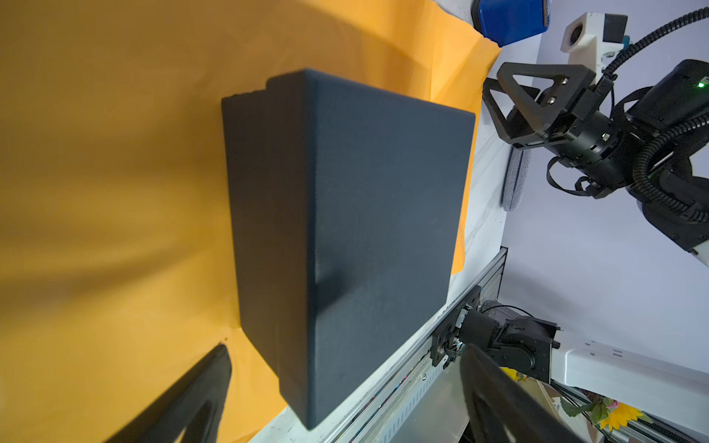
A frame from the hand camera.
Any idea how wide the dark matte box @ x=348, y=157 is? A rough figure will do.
Approx. 0.14 m.
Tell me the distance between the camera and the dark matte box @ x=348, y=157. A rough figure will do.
Approx. 0.09 m.
